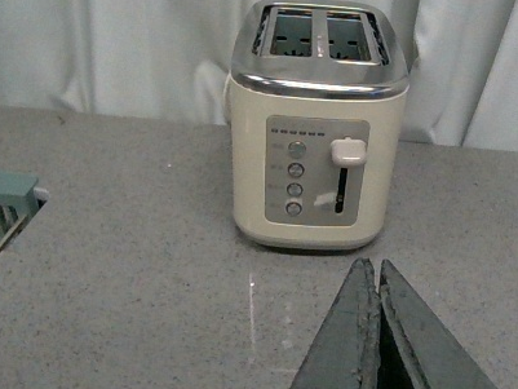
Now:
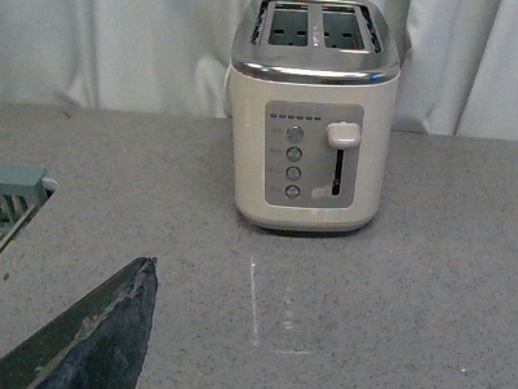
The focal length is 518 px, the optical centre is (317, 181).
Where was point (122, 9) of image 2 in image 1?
[119, 12]
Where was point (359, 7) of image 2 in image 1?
[366, 14]
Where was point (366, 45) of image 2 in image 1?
[372, 56]
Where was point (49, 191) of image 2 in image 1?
[41, 202]
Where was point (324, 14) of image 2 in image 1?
[329, 21]
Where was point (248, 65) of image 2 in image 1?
[249, 77]
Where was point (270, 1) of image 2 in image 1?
[273, 7]
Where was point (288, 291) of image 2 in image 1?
[288, 314]
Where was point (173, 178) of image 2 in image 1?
[170, 190]
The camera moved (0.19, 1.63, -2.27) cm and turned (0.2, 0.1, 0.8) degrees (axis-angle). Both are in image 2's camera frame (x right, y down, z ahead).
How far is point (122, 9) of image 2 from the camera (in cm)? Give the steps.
Same point in image 1: (119, 12)
Lens distortion: small
With the camera's turn undone = (119, 12) rotated by (-0.2, -0.1, -0.8) degrees = (116, 17)
Parallax in y = 17 − 9 = 8 px, too small to triangulate
Depth by eye ≈ 65.6 cm
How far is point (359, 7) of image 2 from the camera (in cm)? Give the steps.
Same point in image 1: (366, 14)
Lens distortion: small
With the camera's turn undone = (366, 14) rotated by (-0.2, -0.1, -0.8) degrees = (363, 15)
Parallax in y = 15 − 7 = 8 px, too small to triangulate
Depth by eye ≈ 57.8 cm
